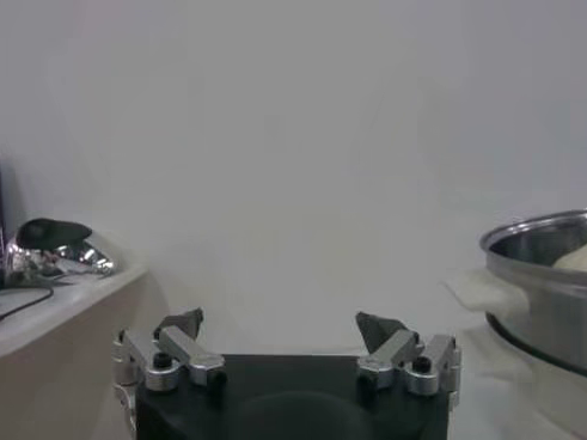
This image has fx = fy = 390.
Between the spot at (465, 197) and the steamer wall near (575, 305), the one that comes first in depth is the steamer wall near (575, 305).
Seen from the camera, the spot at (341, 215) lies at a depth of 68.7 cm.
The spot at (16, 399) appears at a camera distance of 77.1 cm.
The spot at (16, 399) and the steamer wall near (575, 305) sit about 96.6 cm from each other.
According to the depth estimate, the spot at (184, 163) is 70.0 cm from the camera.
